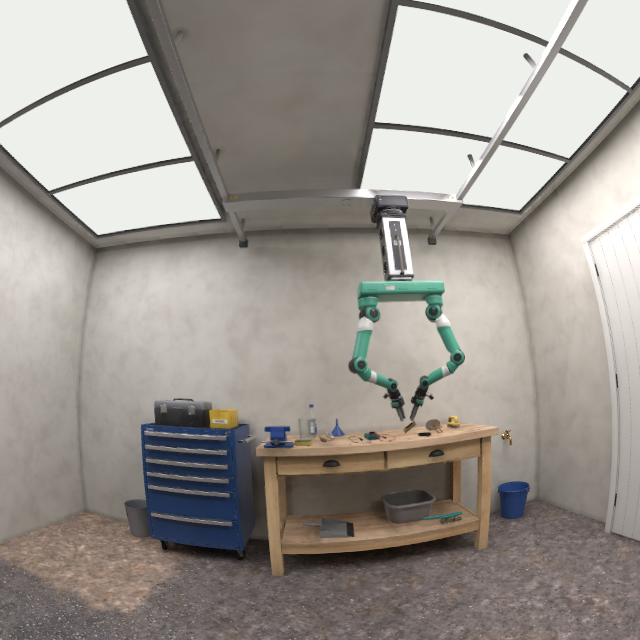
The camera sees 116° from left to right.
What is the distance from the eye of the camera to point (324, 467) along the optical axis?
170.7cm

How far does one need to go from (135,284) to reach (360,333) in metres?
2.108

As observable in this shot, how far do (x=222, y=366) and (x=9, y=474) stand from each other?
195.8cm

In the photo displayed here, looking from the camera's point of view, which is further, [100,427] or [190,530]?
[100,427]

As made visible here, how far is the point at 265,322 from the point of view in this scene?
248.9 centimetres

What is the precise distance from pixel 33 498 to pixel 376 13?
3625 mm

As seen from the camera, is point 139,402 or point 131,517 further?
point 139,402

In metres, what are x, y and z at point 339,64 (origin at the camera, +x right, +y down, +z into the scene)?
(0.091, -1.196, 1.148)

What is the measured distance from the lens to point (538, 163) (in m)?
1.682

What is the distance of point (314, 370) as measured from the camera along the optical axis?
2.406 metres

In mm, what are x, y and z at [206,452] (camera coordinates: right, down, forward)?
(-707, 825, 1773)

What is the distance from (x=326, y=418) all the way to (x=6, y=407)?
2446mm

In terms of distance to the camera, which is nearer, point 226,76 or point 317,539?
point 226,76

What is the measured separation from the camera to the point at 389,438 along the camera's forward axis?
6.083 feet

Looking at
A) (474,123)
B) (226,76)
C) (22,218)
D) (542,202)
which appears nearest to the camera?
(226,76)

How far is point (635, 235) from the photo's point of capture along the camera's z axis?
3.796 ft

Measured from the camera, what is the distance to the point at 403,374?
240.9cm

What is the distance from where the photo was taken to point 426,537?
5.260 feet

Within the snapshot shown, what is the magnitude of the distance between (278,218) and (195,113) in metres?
1.353

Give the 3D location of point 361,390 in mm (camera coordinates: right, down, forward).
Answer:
(318, 540, 2375)

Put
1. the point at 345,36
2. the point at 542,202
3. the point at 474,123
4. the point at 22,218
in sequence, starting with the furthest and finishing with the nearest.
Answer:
the point at 542,202
the point at 22,218
the point at 474,123
the point at 345,36

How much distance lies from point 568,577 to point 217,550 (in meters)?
2.281

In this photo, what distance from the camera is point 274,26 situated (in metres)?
0.925
